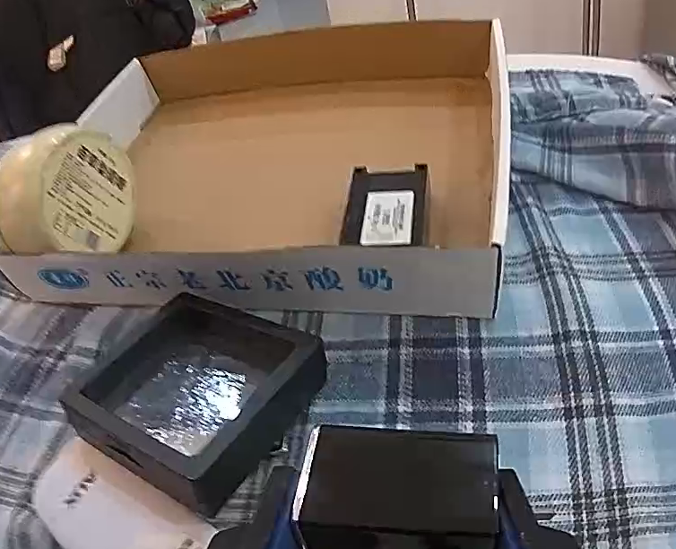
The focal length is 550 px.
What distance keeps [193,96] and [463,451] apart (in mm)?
322

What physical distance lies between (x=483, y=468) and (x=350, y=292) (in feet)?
0.337

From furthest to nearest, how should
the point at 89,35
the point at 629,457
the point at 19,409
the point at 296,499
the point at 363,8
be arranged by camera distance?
the point at 363,8, the point at 89,35, the point at 19,409, the point at 629,457, the point at 296,499

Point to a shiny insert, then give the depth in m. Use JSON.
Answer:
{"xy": [195, 400], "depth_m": 0.172}

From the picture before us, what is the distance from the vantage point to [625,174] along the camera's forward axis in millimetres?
230

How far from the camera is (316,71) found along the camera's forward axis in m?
0.330

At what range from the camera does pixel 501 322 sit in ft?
0.642

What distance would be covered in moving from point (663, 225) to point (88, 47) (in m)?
1.406

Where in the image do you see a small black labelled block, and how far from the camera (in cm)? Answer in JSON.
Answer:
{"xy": [386, 206], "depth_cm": 22.2}

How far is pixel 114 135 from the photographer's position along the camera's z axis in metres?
0.326

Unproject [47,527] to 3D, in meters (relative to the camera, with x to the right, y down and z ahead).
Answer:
(-0.103, 0.083, 0.156)

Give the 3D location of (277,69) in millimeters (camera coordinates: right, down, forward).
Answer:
(-40, -131, 333)

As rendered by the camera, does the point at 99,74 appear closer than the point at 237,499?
No

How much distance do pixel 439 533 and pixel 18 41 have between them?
1.551 metres

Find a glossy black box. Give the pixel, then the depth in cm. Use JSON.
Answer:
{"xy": [396, 504], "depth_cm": 10.1}

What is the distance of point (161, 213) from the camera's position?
0.280m

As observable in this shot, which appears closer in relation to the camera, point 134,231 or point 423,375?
point 423,375

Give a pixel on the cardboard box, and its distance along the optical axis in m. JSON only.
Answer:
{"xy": [255, 281], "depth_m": 0.205}

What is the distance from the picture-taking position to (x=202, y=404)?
0.559 feet

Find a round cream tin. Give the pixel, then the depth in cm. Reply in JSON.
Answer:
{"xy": [63, 188], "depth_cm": 22.5}

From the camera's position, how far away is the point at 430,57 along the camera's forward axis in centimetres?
30.6

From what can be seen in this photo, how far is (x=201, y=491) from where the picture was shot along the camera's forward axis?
0.142 m
